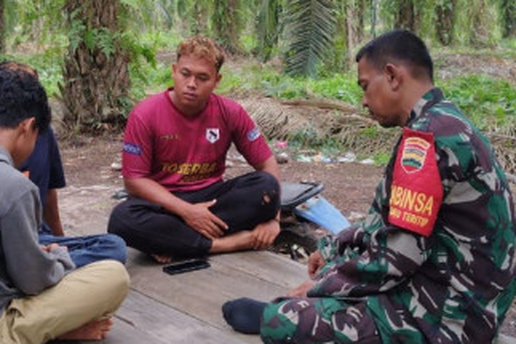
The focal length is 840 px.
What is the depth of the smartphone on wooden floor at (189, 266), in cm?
367.2
